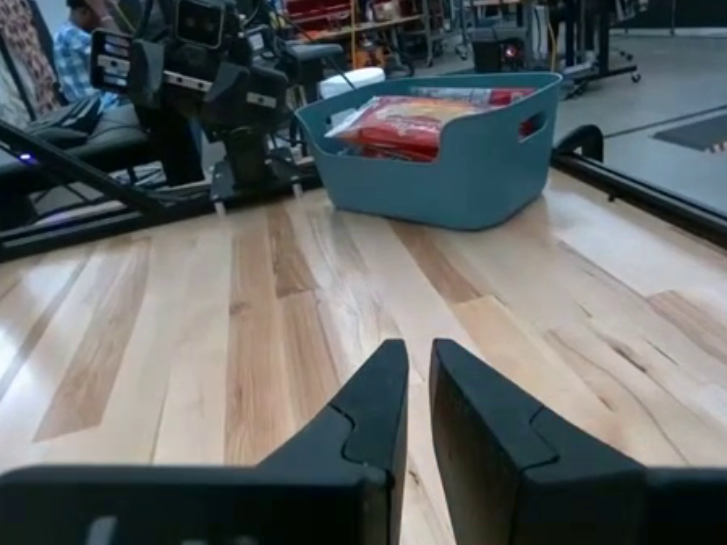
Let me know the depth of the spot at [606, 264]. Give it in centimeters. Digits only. 43.1
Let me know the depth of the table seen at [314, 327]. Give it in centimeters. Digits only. 42.3
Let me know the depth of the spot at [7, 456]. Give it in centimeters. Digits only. 34.8
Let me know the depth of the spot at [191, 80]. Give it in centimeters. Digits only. 53.6
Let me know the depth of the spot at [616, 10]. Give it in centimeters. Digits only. 542.6
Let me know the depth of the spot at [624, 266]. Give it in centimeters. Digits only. 42.3
